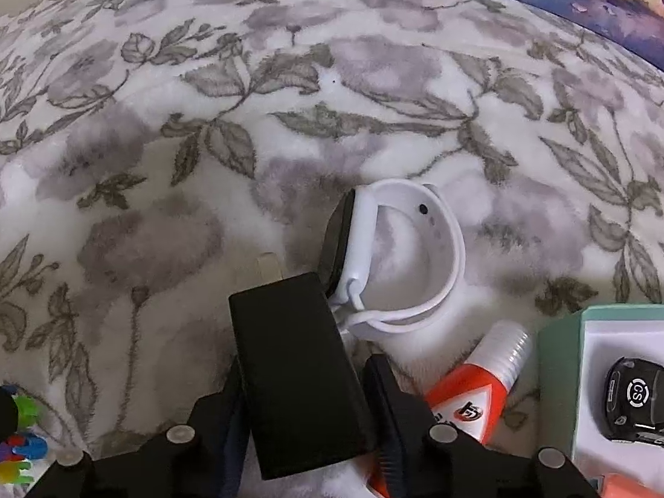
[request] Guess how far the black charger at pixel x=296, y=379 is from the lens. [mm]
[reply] 87 millimetres
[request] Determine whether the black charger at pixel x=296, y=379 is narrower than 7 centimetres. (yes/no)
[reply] yes
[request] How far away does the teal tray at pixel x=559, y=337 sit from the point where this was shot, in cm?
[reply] 10.6 centimetres
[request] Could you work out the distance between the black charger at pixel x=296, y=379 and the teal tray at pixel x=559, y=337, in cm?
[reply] 9.3 centimetres
